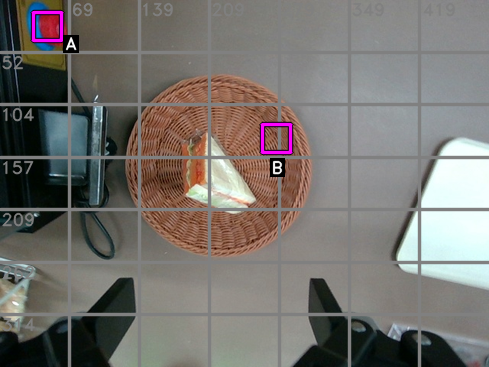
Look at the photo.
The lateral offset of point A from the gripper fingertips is 0.241 m to the left.
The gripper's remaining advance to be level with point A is 0.256 m.
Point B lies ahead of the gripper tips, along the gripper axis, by 0.350 m.
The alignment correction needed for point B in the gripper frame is 0.064 m to the right and 0.078 m up.
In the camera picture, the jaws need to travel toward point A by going up.
